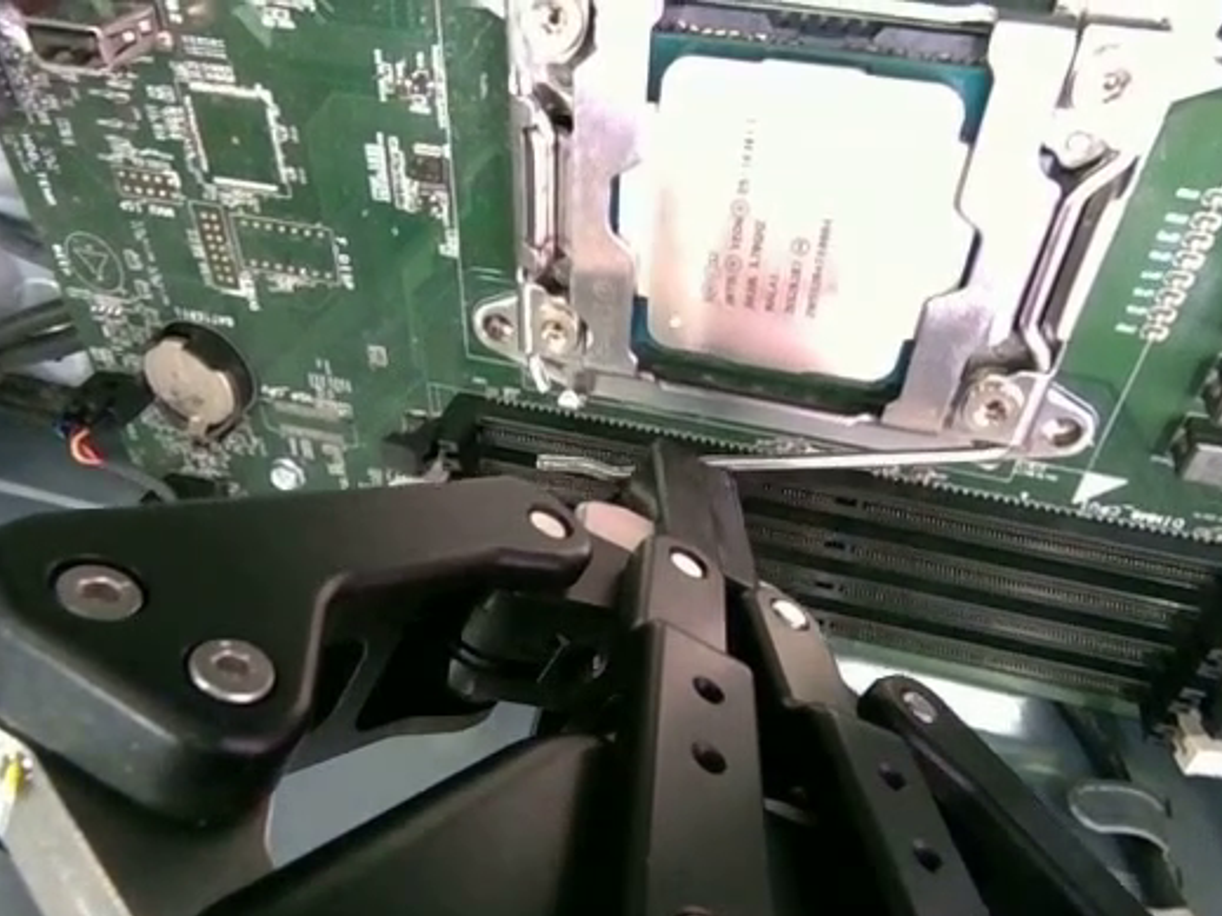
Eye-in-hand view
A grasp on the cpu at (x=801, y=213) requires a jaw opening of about 43 millimetres.
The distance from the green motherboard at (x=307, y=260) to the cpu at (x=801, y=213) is 89 millimetres.
